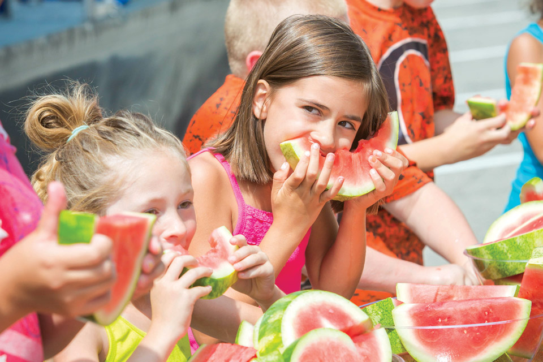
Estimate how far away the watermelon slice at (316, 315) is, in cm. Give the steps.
Edges: (253, 344), (368, 316)
Real size ≈ 14.7 cm
Apparent size = √((368 - 253)² + (344 - 316)²) = 118 px
Focal length ≈ 1690 px
Depth = focal length · real size / apparent size = 1690 · 14.7 / 118 = 210.5 cm
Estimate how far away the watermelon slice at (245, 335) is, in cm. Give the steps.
Edges: (244, 320), (244, 346)
Real size ≈ 3.3 cm
Apparent size = 346 - 320 = 26 px
Depth = focal length · real size / apparent size = 1690 · 3.3 / 26 = 214.5 cm
